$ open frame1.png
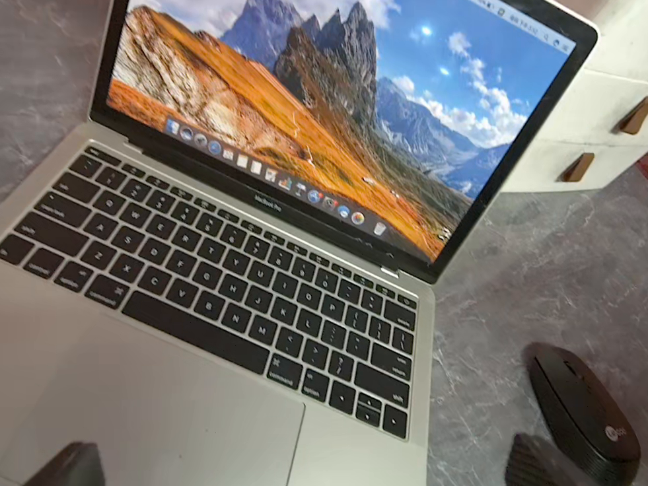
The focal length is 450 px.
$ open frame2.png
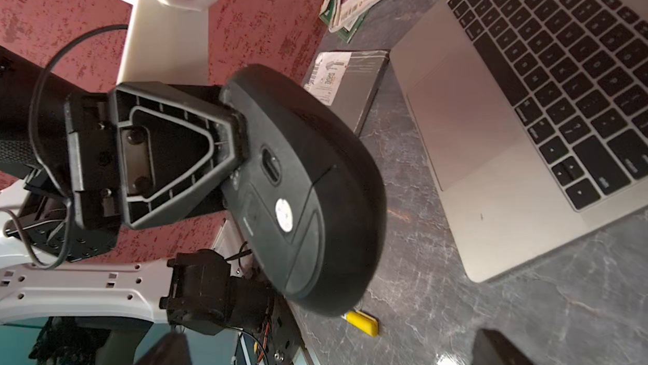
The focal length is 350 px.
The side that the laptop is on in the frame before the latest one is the left.
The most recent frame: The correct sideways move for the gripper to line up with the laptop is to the right.
